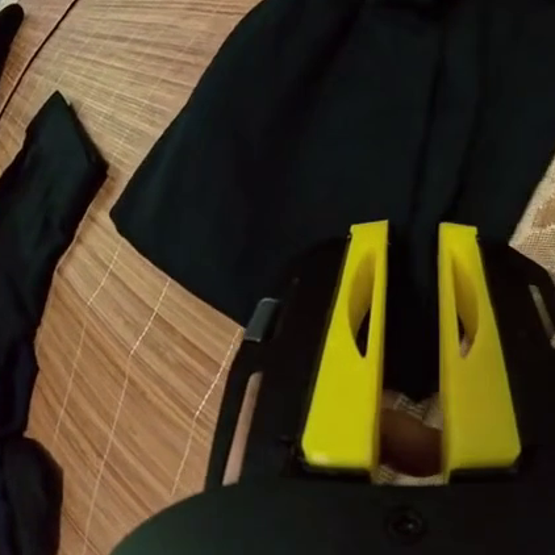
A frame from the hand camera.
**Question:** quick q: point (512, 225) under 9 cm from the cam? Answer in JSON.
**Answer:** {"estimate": false}

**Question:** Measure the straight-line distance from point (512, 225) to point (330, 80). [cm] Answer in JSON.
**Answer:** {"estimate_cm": 16.1}

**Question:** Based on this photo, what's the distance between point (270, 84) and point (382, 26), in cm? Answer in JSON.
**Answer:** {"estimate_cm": 9.4}

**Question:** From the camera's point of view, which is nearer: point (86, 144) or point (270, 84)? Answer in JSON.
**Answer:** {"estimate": "point (270, 84)"}

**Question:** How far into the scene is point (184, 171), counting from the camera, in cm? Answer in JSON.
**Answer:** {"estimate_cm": 26.3}

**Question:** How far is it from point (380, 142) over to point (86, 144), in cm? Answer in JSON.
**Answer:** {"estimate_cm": 34.1}

